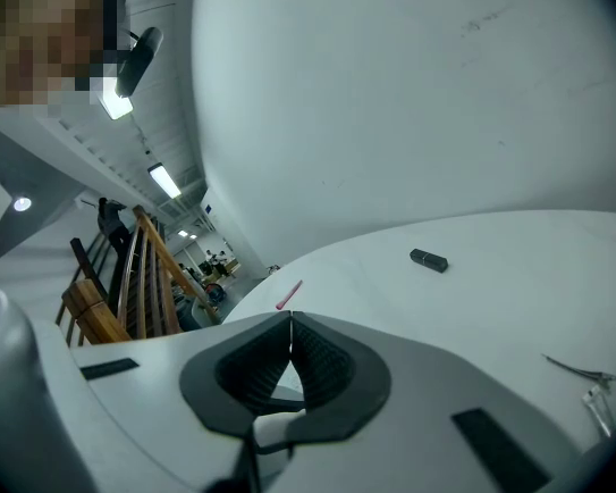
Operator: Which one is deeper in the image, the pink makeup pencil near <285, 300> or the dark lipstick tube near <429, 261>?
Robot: That's the pink makeup pencil.
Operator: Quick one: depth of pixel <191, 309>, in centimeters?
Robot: 184.3 cm or so.
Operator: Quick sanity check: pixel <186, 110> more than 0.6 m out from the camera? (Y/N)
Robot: Y
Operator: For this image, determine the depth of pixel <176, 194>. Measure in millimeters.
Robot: The depth is 2451 mm.
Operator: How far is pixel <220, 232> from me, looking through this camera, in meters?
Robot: That's 3.363 m.
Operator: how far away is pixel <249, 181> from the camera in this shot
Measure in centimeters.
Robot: Looks like 114.7 cm.
